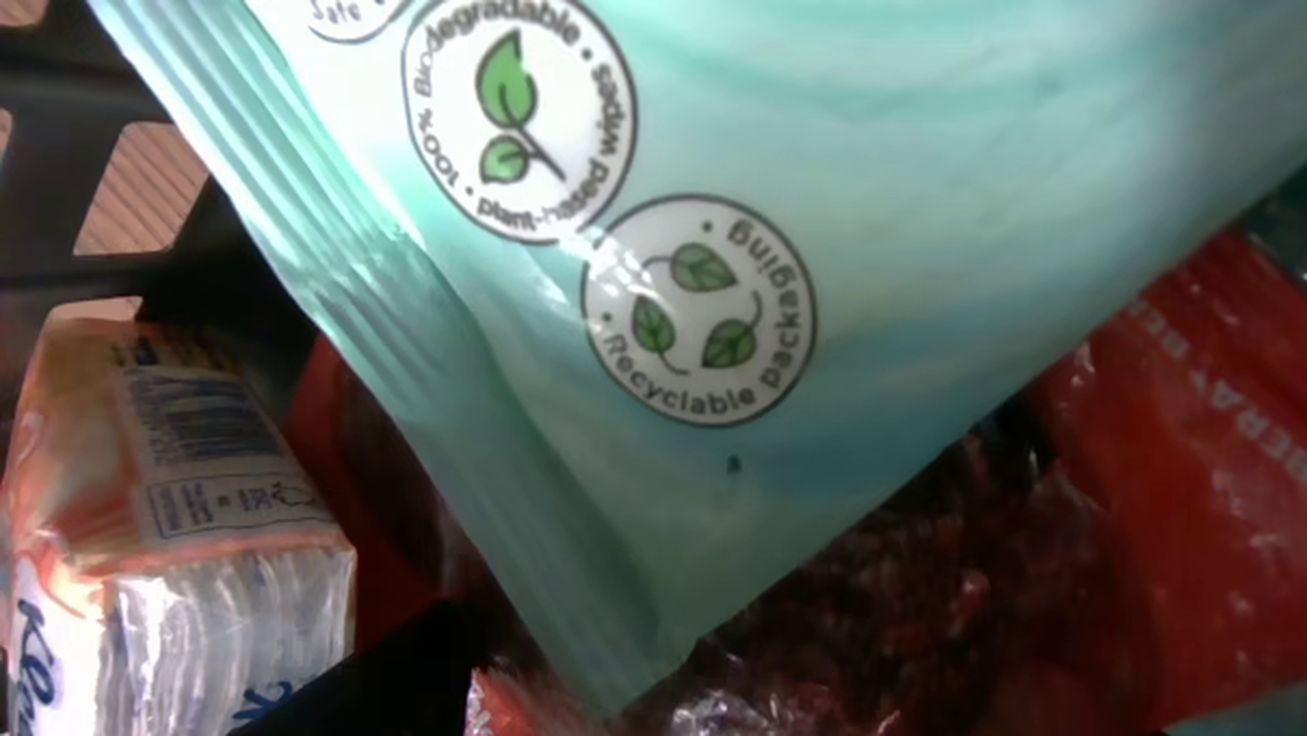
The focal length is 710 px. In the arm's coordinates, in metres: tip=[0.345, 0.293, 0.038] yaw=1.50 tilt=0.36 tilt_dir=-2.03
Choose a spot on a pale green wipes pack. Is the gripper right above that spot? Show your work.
Pale green wipes pack: pixel (775, 317)
Spot straight below the gripper: (690, 639)
Error right in the picture ≈ 0.017 m
Error up in the picture ≈ 0.053 m
Picture right, in the arm's axes = (cos(yaw), sin(yaw)) = (cos(1.50), sin(1.50)) = (0.071, 0.997)
Picture up, in the arm's axes = (-sin(yaw), cos(yaw)) = (-0.997, 0.071)
Move = error right × picture right + error up × picture up = 0.017 × (0.071, 0.997) + 0.053 × (-0.997, 0.071) = (-0.052, 0.021) m
New position = tip + move = (0.345, 0.293) + (-0.052, 0.021) = (0.293, 0.314) m
Length of the move = √((-0.052)² + 0.021²) = 0.056 m
Lined up (within 0.02 m)? 0.056 ≥ 0.02, so no
